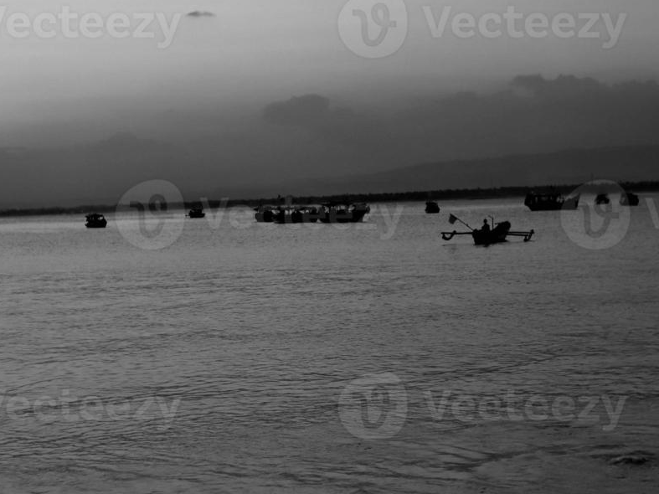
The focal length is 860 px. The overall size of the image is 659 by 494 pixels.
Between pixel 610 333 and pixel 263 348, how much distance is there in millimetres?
7799

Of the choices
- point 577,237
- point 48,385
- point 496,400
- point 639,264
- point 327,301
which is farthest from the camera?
point 577,237

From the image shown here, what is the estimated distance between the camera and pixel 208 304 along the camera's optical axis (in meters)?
28.6

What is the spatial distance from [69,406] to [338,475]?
19.3 ft

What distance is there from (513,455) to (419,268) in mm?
33663

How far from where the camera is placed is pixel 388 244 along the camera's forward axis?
222ft

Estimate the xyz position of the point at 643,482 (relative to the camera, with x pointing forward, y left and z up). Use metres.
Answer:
(8.48, -3.12, -2.34)

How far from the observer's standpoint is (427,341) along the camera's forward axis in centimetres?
1921

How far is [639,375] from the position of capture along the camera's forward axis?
14.3 meters

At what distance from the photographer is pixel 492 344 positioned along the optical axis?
18.3 meters

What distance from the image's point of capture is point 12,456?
10494 mm

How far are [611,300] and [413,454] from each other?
1770cm

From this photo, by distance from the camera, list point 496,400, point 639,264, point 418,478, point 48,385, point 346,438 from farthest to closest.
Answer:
point 639,264 → point 48,385 → point 496,400 → point 346,438 → point 418,478

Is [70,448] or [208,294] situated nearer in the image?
[70,448]

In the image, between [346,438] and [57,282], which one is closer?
[346,438]

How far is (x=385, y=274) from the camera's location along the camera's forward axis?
3988 centimetres

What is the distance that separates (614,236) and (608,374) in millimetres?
57690

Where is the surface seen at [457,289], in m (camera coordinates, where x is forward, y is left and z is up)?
(31.51, -4.70, -1.56)

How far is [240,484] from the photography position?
9.07 meters

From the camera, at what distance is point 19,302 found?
31.3m

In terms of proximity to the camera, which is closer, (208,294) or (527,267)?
(208,294)

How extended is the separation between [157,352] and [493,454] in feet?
33.8

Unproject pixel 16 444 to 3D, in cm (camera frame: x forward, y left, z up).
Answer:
(1108, 395, -249)
